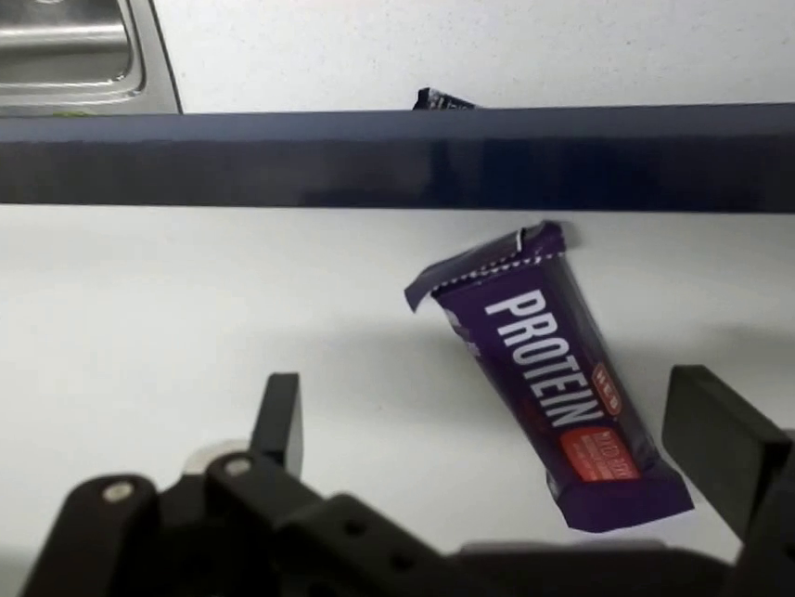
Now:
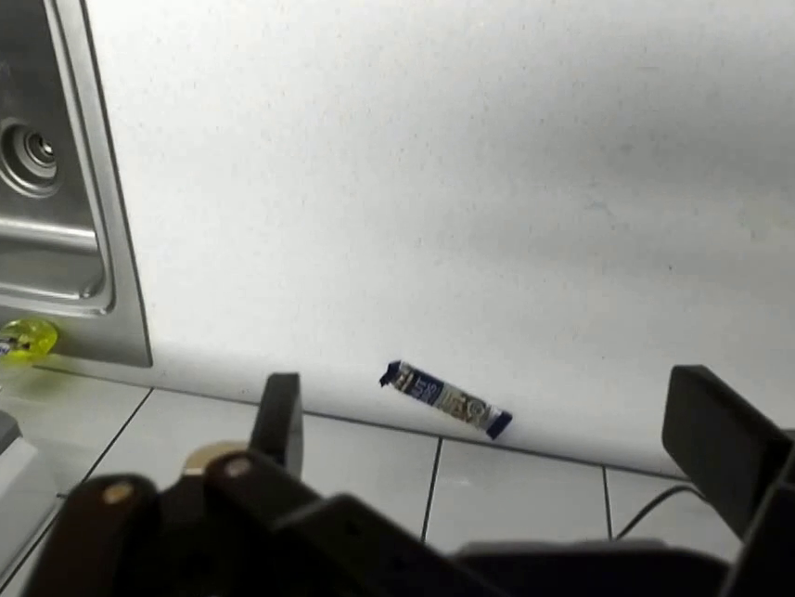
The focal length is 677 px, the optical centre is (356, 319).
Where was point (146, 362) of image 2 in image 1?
hidden
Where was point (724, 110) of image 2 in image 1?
out of view
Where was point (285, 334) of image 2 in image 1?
[314, 82]
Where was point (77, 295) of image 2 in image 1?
[108, 81]
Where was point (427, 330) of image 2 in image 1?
[452, 47]
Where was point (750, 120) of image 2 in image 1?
out of view
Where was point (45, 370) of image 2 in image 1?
hidden
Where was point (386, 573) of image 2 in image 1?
on the gripper
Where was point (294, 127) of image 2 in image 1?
out of view
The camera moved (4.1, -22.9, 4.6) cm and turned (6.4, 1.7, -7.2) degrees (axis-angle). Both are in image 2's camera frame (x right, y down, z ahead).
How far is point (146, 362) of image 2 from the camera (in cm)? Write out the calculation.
In image 1: hidden, so can't triangulate
Depth ≈ 92.3 cm
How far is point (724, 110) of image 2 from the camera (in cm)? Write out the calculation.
In image 1: out of view, so can't triangulate
Depth ≈ 59.3 cm
